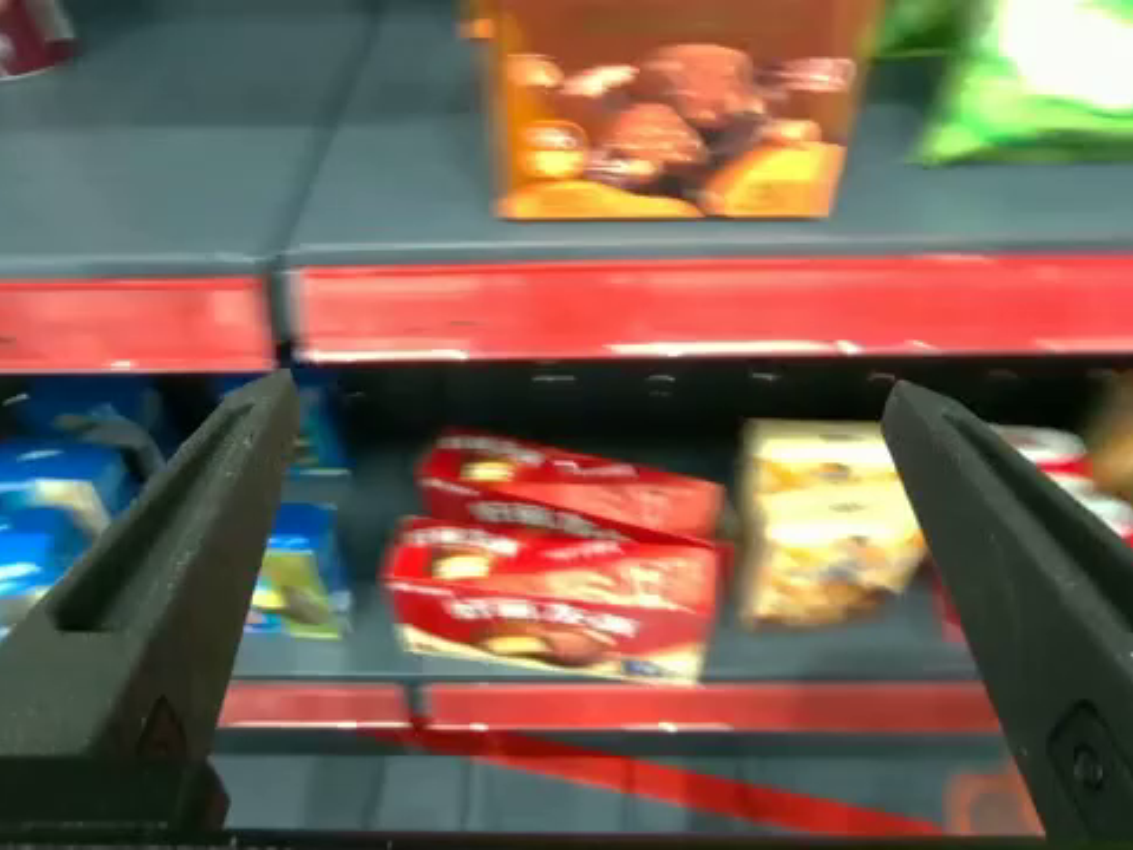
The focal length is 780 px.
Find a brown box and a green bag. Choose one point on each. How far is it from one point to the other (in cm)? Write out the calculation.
Brown box: pixel (673, 102), depth: about 29.5 cm
Green bag: pixel (1094, 79), depth: about 33.9 cm
Offset across the image: about 19.5 cm
Depth offset = 33.9 - 29.5 = 4.4 cm
Total distance = sqrt(offset across the image^2 + depth offset^2) = sqrt(19.5^2 + 4.4^2) = 20.0 cm
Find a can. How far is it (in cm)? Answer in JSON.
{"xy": [8, 36], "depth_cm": 41.6}
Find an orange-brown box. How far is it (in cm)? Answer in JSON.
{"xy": [522, 598], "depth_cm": 48.7}
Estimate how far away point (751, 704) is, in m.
0.53
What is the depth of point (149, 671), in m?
0.07
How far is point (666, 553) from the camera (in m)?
0.49
